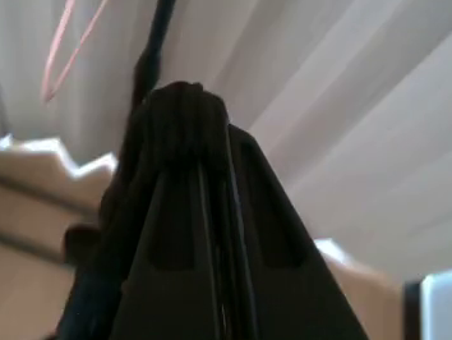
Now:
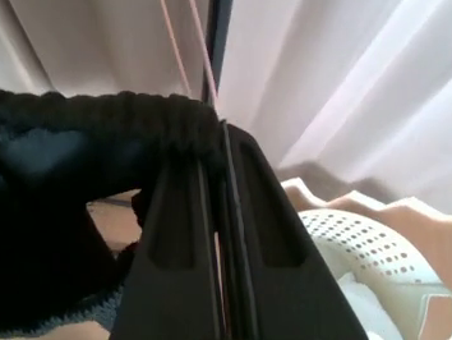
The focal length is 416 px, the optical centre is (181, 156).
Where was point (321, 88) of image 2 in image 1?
[271, 87]
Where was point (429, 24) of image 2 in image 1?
[386, 28]
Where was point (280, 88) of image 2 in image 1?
[231, 82]
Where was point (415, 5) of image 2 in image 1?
[378, 2]
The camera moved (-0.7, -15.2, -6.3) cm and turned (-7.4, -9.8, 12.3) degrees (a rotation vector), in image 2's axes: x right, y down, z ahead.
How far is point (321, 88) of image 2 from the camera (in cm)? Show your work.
Match in image 1: (271, 87)
Lens distortion: small
With the camera's turn undone = (271, 87) rotated by (7.4, 9.8, -12.3) degrees = (328, -2)
Shift in y = -2 − 88 = -90 px
Pixels from centre = -2 − 156 = -158 px
Depth = (focal length × move down − pixels from centre × move ahead) ÷ shift = (416 × (-15.2) − (-158) × (-6.3)) ÷ (-90) = (-6323.2 − 995.4) ÷ (-90) = -7318.6 ÷ (-90) = 81.3 cm
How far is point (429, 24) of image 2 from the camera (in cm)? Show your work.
Match in image 1: (386, 28)
Lens distortion: small
With the camera's turn undone = (386, 28) rotated by (7.4, 9.8, -12.3) degrees = (454, -108)
Shift in y = -108 − 24 = -132 px
Pixels from centre = -108 − 156 = -264 px
Depth = (focal length × move down − pixels from centre × move ahead) ÷ shift = (416 × (-15.2) − (-264) × (-6.3)) ÷ (-132) = (-6323.2 − 1663.2) ÷ (-132) = -7986.4 ÷ (-132) = 60.5 cm
